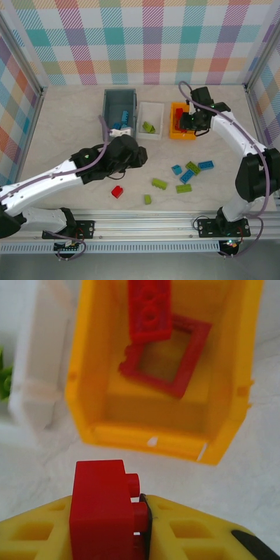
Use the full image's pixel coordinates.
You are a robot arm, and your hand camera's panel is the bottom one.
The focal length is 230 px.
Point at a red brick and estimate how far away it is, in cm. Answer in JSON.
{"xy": [101, 504], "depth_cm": 7.1}
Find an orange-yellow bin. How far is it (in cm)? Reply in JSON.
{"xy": [157, 436], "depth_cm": 18.5}
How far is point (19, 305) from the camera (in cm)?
26.1
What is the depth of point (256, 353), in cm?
20.7
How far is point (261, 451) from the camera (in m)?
0.207
